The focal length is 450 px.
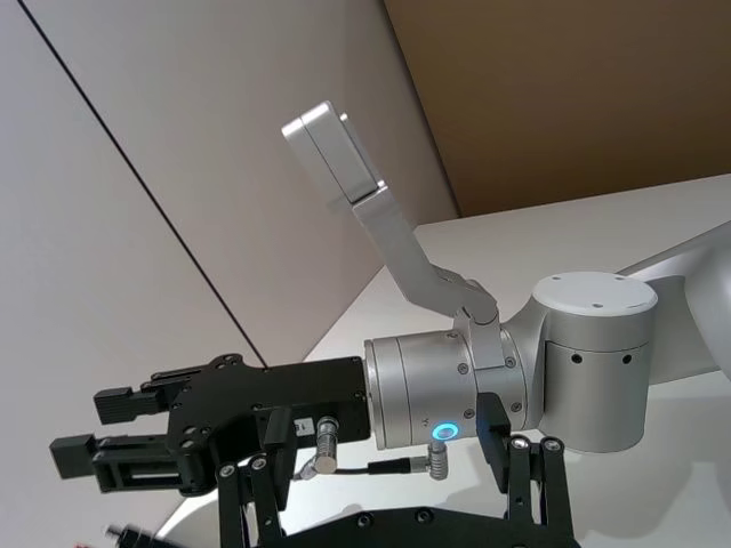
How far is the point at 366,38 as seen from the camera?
2.395 ft

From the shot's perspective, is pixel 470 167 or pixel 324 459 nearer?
pixel 324 459

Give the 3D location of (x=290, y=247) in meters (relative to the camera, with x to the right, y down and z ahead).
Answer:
(-0.106, -0.027, 0.618)

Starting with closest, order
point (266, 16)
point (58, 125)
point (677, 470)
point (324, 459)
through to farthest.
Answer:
point (324, 459) < point (677, 470) < point (58, 125) < point (266, 16)

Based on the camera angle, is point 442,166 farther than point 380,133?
Yes

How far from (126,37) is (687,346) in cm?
54.6

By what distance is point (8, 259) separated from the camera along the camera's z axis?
0.38m

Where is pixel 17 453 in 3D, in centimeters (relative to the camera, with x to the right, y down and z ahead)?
(-29.7, 15.8, 37.8)

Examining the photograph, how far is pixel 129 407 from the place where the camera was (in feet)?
0.87

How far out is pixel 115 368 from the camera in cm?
44.1

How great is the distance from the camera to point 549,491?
14.7cm

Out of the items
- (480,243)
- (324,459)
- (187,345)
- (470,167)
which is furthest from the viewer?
(470,167)

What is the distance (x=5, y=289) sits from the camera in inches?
14.89

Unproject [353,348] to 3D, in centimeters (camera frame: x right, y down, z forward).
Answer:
(-1.9, 10.8, 59.6)

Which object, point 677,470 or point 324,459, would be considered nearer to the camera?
point 324,459

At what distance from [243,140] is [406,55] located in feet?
1.23

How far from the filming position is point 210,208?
530 millimetres

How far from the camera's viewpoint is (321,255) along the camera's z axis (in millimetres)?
662

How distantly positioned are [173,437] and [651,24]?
28.30 inches

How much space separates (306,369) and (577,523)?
0.22 m

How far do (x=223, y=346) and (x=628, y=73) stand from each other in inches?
26.02

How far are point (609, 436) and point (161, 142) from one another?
19.18 inches

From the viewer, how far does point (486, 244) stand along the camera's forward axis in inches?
27.23
